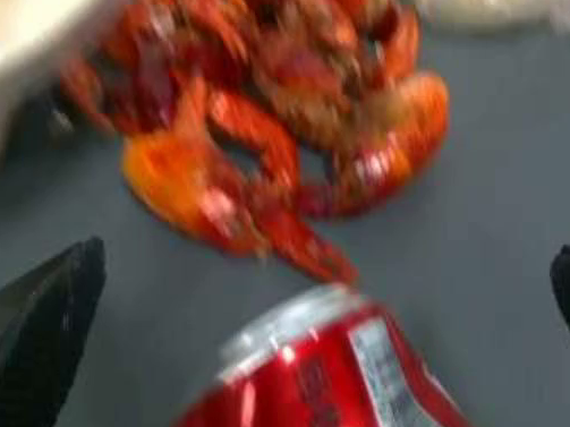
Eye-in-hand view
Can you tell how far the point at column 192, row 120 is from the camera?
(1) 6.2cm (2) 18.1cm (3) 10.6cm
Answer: (2) 18.1cm
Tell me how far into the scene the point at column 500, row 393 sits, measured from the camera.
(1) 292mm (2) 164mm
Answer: (2) 164mm
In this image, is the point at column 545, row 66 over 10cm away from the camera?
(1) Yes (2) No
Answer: (1) Yes
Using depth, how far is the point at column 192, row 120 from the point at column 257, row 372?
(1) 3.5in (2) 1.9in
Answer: (1) 3.5in
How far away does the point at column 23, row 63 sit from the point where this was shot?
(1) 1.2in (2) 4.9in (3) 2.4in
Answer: (2) 4.9in
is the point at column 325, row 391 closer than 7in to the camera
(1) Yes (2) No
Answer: (1) Yes
